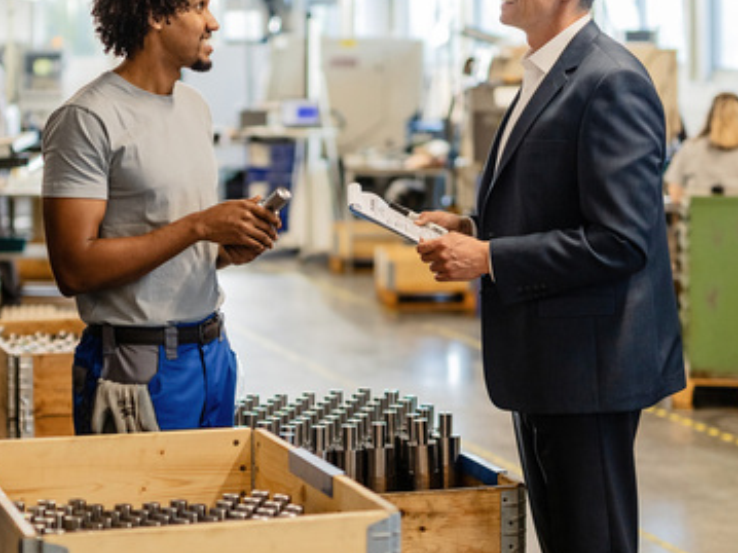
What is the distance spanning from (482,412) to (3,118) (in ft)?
16.7

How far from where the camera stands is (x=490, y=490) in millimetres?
3149

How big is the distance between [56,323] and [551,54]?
2810 millimetres

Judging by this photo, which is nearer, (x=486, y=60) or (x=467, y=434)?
(x=467, y=434)

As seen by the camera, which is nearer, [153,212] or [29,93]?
[153,212]

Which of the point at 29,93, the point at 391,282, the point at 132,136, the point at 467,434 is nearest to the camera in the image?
the point at 132,136

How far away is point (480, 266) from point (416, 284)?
8.97 metres

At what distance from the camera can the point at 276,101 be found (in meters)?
16.4

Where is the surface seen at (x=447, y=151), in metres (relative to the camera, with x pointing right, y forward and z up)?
(0.70, 14.30, 1.13)

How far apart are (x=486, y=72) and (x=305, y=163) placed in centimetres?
321

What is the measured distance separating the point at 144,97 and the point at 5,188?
7378 millimetres

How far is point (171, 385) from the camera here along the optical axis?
10.8ft

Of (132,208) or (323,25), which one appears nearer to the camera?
(132,208)

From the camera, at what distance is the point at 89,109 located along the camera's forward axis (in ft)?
10.6

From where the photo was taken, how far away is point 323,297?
12906 millimetres

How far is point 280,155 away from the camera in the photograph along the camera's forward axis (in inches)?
640

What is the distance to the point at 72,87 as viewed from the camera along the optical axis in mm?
20391

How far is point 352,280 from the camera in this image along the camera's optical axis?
14.1m

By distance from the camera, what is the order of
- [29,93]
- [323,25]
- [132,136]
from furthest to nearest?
[323,25]
[29,93]
[132,136]

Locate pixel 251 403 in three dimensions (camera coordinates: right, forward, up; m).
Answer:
(-0.28, 3.71, -0.30)

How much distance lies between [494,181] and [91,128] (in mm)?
859

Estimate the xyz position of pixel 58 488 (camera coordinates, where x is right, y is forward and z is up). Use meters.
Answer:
(-0.57, 2.86, -0.39)

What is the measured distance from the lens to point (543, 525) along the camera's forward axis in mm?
3409
